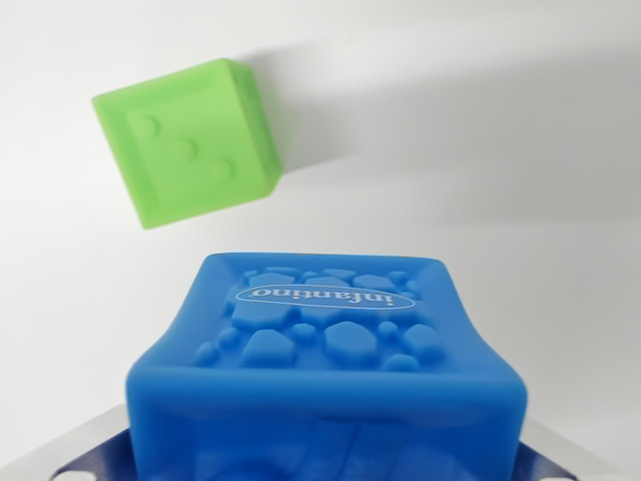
Q1. Is the surface at (x=119, y=27) located more distant from the camera compared to the green cube near (x=187, y=142)? Write 1 for yes and 0 for no.
A1. 1

Q2. Tell me the distance between the camera and the white bench near (x=522, y=130).
A2. 24.8 cm.

Q3. From where the camera sits, does the surface at (x=587, y=216) lie nearer than the surface at (x=144, y=125)? Write 1 for yes and 0 for no.
A3. 0

Q4. Compute the depth of the surface at (x=50, y=232) in camera coordinates.
A4. 26.5 cm.

Q5. Calculate the distance from the green cube near (x=187, y=142) to the surface at (x=50, y=232).
A5. 11.5 cm.

Q6. In this image, is the surface at (x=101, y=216) over 10 cm away from the camera? Write 1 for yes and 0 for no.
A6. 1

